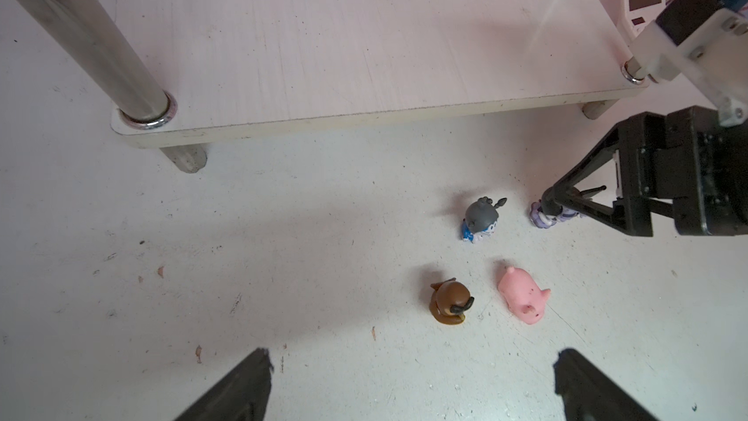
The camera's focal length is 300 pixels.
- the brown figurine at column 450, row 297 measured width (cm): 3
